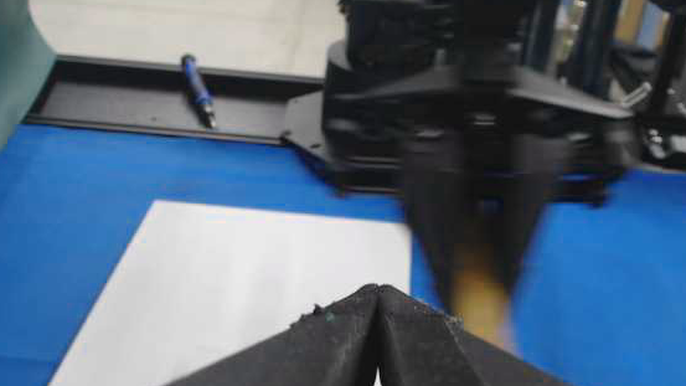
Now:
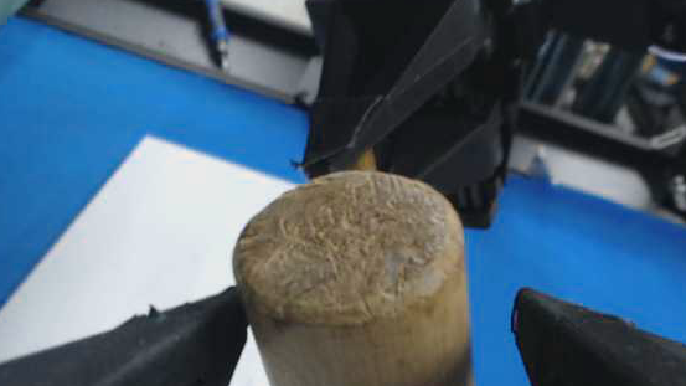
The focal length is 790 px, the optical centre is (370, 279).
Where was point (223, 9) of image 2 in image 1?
[203, 75]
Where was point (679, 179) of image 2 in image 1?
[653, 131]
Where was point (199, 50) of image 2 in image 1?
[187, 116]
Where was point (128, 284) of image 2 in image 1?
[163, 326]
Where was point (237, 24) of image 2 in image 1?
[218, 86]
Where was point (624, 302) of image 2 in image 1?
[614, 251]
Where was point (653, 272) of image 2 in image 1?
[638, 219]
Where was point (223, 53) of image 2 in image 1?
[210, 114]
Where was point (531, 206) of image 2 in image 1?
hidden
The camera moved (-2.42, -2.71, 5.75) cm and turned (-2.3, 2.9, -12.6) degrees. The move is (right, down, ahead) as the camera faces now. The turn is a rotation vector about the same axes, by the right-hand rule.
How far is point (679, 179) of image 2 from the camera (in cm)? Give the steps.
Match in image 1: (653, 131)
Lens distortion: small
Without the rotation = (653, 131) rotated by (2.3, -2.9, 12.6) degrees = (639, 162)
Shift in x = 639 - 679 = -40 px
Pixels from centre = 639 - 370 = 269 px
Depth = (focal length × move right - pixels from centre × move ahead) / shift = (790 × (-2.42) - 269 × 5.75) / (-40) = (-1911.8 - 1546.75) / (-40) = -3458.55 / (-40) = 86.5 cm
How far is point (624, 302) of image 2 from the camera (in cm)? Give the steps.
Match in image 1: (614, 251)
Lens distortion: small
Without the rotation = (614, 251) rotated by (2.3, -2.9, 12.6) degrees = (575, 269)
Shift in x = 575 - 624 = -49 px
Pixels from centre = 575 - 370 = 205 px
Depth = (focal length × move right - pixels from centre × move ahead) / shift = (790 × (-2.42) - 205 × 5.75) / (-49) = (-1911.8 - 1178.75) / (-49) = -3090.55 / (-49) = 63.1 cm
